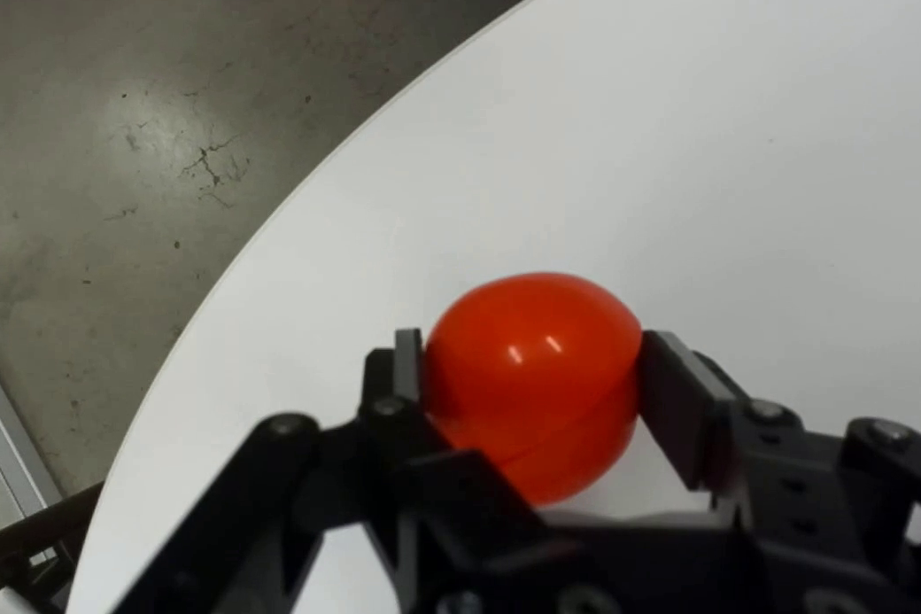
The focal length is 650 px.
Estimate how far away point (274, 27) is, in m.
1.100
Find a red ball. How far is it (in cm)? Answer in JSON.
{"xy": [537, 375], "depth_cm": 15.0}
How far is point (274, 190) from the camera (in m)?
1.125
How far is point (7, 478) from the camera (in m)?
1.350
